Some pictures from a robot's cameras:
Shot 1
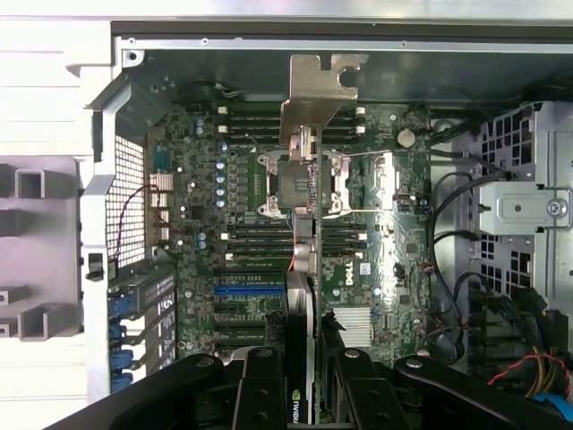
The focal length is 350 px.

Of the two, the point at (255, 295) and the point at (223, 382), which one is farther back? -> the point at (255, 295)
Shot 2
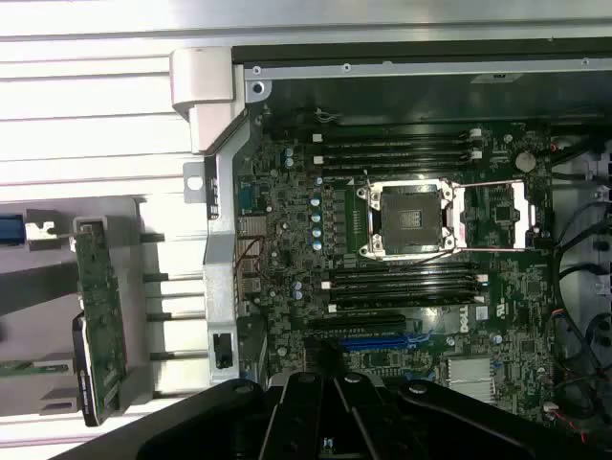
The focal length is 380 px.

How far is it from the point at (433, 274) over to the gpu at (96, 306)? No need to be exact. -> roughly 30 cm
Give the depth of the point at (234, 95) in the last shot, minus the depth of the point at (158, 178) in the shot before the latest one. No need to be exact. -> -15 cm
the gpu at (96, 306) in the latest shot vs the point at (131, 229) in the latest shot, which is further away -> the point at (131, 229) in the latest shot
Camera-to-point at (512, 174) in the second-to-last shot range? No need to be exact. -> roughly 35 cm
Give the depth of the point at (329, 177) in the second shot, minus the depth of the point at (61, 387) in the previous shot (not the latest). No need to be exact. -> -6 cm
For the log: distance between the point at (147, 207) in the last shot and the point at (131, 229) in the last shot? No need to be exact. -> roughly 3 cm
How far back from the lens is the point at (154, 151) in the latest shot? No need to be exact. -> roughly 37 cm
